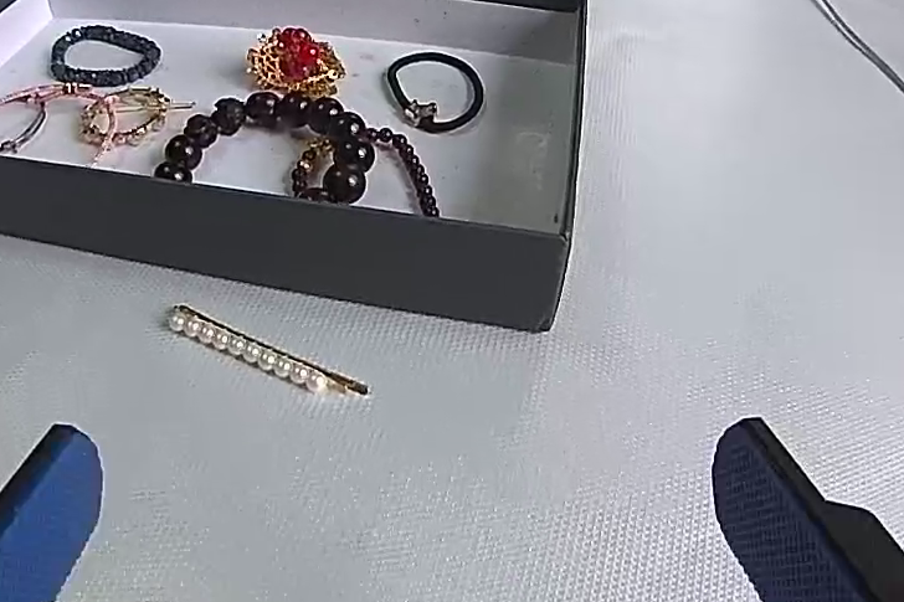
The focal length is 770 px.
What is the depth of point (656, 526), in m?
0.18
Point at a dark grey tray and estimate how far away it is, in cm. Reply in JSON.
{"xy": [211, 224], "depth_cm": 22.9}
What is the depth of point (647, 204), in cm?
27.6
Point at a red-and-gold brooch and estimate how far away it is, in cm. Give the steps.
Position in the image: (294, 58)
Endpoints: (247, 54), (344, 69)
Apparent size = √((344 − 247)² + (69 − 54)²) = 98 px
Real size ≈ 4.3 cm
Depth = focal length × real size / apparent size = 770 × 4.3 / 98 = 33.8 cm
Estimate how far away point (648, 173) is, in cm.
29.0
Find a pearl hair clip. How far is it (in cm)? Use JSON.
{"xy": [267, 350], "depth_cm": 22.2}
